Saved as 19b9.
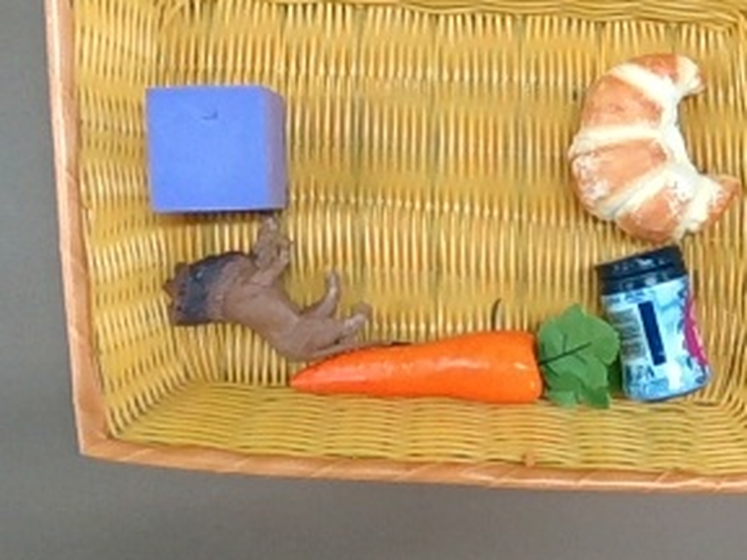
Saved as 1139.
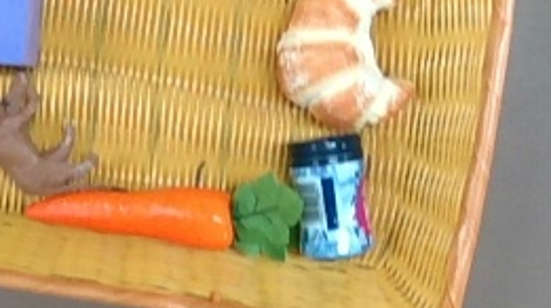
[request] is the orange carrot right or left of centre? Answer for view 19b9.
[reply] right
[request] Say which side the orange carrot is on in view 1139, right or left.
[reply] left
